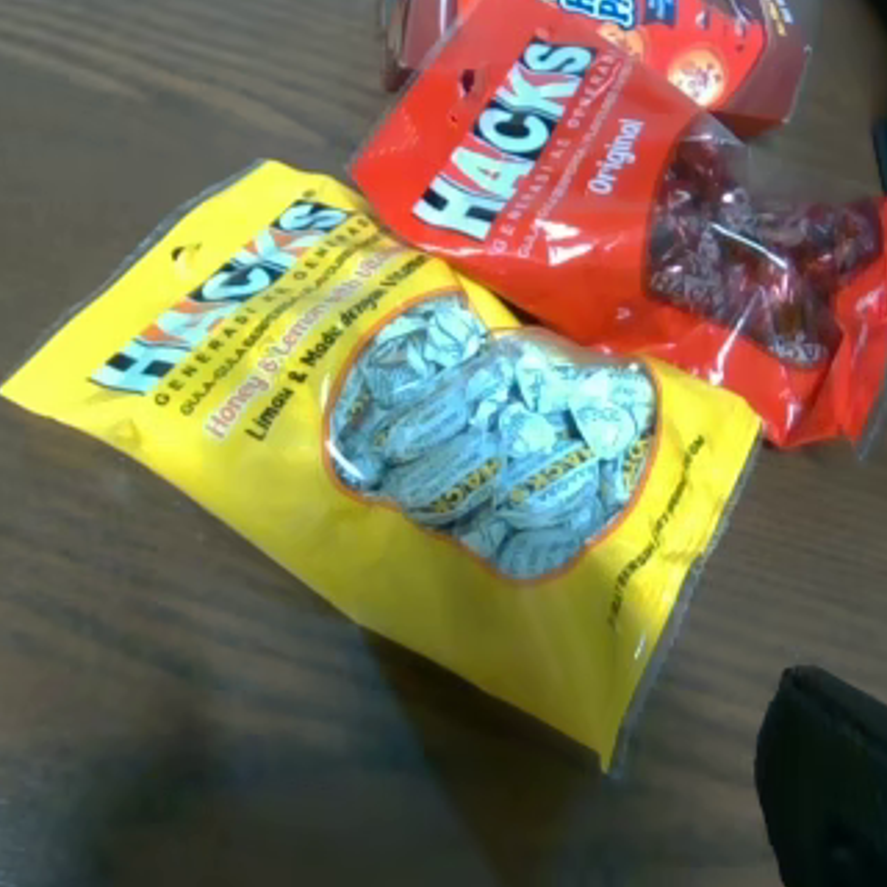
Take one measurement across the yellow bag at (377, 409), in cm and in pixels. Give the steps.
Physical size ≈ 16.1 cm
Endpoints: (129, 264), (686, 591)
Size in the image = √((686 − 129)² + (591 − 264)²) = 646 px
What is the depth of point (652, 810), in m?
0.194
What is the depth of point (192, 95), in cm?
29.9
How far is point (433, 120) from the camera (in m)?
0.250
